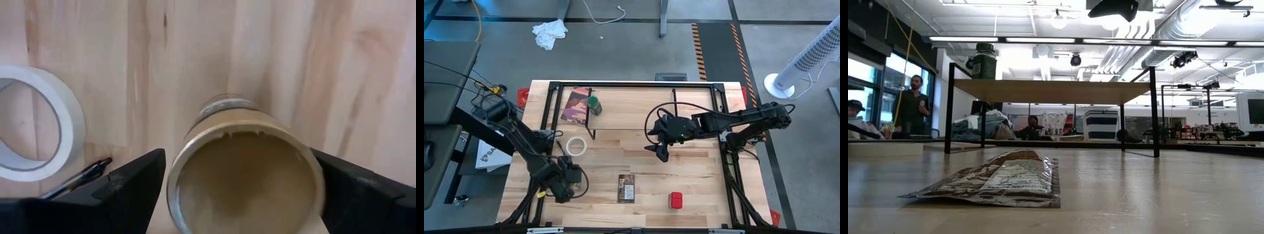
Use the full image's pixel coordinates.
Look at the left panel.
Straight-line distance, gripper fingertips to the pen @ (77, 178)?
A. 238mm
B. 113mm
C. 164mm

C

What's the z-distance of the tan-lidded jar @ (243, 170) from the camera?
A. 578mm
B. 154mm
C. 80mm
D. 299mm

C

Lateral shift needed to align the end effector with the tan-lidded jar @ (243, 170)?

Right: 3mm.

